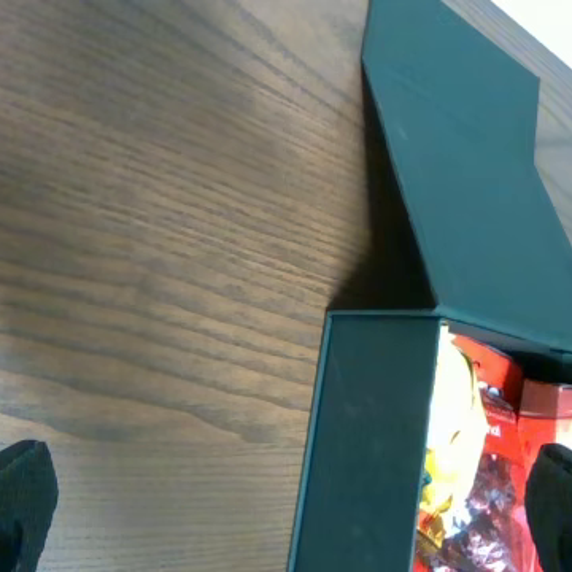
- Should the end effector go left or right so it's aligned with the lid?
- The answer is right.
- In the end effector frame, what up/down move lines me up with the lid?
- The lid is 34 millimeters up.
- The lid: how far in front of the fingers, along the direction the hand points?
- 333 millimeters or so.
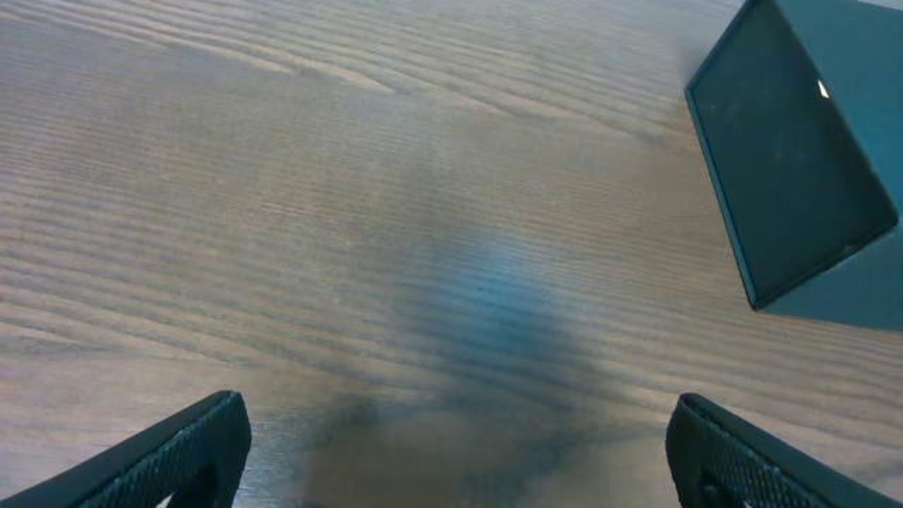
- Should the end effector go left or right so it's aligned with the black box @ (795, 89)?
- The answer is right.
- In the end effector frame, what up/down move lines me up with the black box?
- The black box is 46 millimeters up.
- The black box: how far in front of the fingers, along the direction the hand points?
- 176 millimeters or so.
